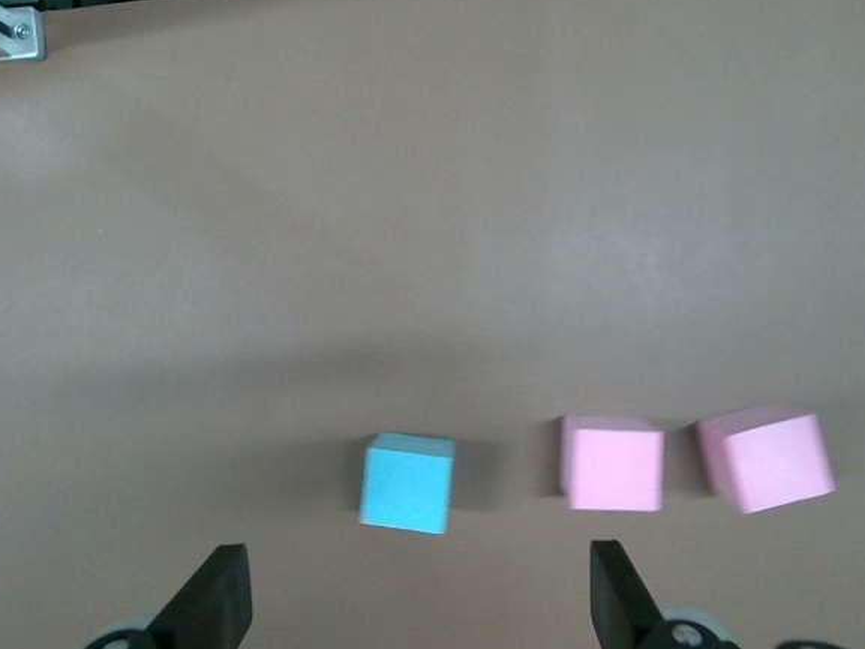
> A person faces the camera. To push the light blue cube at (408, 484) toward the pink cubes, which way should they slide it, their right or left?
left
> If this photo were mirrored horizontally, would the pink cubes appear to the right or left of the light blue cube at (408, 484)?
left
